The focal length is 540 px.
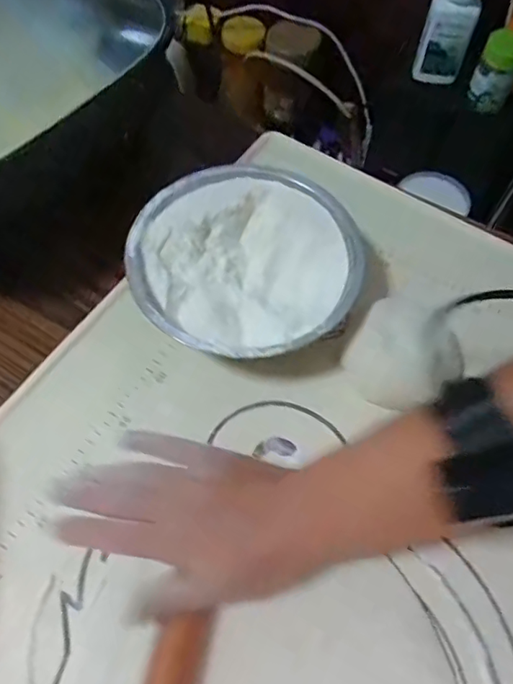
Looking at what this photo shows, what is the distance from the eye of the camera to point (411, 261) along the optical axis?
477 millimetres

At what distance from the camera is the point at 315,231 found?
43.2 cm

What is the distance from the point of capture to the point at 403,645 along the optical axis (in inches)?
13.10

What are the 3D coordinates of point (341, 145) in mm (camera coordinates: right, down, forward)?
(135, -311, 888)

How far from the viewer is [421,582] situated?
13.81 inches

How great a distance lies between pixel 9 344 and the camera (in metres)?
0.428

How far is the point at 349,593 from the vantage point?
345 mm

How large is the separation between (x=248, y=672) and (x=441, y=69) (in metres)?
0.670

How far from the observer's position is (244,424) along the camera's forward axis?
39.8 centimetres

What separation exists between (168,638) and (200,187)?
321 millimetres

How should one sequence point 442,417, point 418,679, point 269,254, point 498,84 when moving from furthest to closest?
1. point 498,84
2. point 269,254
3. point 418,679
4. point 442,417

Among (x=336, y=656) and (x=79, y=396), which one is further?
(x=79, y=396)

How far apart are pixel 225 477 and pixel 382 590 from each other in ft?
0.427

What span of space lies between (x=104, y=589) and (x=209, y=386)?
16.0 cm

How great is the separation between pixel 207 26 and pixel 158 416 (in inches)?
26.70

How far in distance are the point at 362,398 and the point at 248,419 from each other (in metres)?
0.086

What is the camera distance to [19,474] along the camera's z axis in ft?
1.208

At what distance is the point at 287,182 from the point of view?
44.4 cm

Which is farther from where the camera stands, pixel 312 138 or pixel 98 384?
pixel 312 138

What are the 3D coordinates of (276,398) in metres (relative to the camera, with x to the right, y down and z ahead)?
(0.015, 0.043, 0.414)

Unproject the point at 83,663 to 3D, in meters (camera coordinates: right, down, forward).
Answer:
(-0.106, 0.197, 0.321)

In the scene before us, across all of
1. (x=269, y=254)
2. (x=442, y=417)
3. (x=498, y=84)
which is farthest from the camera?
(x=498, y=84)

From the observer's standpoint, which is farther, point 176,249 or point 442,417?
point 176,249
